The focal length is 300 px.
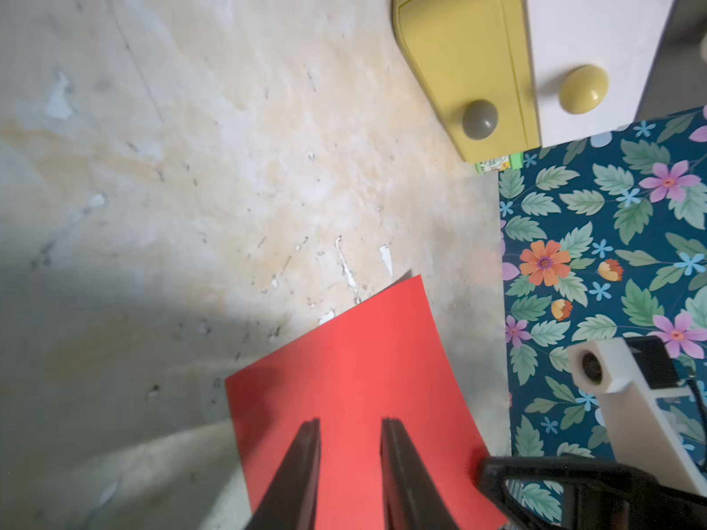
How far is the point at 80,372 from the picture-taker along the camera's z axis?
0.065 meters

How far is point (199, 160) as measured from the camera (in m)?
0.089

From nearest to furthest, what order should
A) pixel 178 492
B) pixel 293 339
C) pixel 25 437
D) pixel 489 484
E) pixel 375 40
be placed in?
1. pixel 25 437
2. pixel 178 492
3. pixel 293 339
4. pixel 489 484
5. pixel 375 40

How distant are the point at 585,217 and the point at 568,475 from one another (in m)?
0.551

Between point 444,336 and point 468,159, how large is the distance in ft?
0.614

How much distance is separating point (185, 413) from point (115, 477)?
1.8 centimetres

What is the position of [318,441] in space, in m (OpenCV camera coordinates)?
(-0.011, 0.052, 0.092)

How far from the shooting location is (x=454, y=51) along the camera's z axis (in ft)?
0.671

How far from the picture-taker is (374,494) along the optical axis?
14.3 centimetres

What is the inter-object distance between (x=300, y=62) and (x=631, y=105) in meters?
0.274

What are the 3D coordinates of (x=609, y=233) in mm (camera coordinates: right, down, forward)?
(471, -54, 533)

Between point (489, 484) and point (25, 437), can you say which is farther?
point (489, 484)

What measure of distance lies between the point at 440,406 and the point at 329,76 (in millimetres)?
189

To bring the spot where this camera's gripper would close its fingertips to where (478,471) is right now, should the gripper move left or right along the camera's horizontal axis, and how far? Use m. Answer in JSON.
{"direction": "right", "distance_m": 0.072}

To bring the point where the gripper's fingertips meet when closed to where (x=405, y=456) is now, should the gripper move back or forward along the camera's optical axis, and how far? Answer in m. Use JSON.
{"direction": "back", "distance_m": 0.020}

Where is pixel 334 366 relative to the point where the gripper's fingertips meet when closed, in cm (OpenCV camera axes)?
(-1.0, -0.8, 3.7)

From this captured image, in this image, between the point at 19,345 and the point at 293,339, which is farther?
the point at 293,339

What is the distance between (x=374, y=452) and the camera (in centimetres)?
14.7

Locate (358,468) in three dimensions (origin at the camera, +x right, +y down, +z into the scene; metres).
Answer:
(0.002, 0.088, 0.136)

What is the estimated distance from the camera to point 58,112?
6.4 cm

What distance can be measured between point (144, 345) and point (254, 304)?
3.3 cm

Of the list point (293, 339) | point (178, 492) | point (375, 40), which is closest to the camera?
point (178, 492)

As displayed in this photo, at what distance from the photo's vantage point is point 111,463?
0.222ft

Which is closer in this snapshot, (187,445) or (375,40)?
(187,445)

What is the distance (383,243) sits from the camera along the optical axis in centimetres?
17.7

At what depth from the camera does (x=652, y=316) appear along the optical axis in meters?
0.499

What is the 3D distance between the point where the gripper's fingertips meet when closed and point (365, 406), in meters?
0.054
